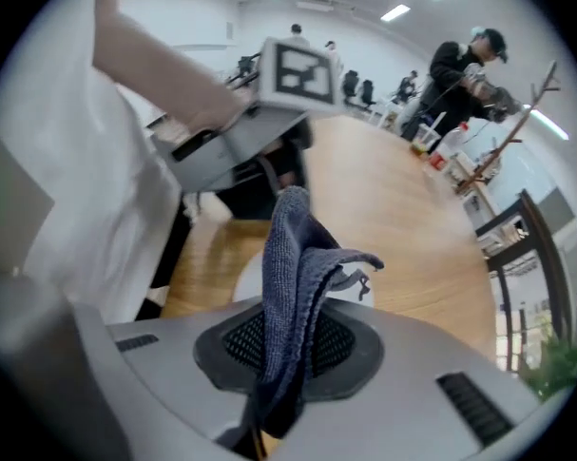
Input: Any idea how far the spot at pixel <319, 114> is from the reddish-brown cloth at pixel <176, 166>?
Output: I can't see the reddish-brown cloth here.
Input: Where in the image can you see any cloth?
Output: <292, 259>
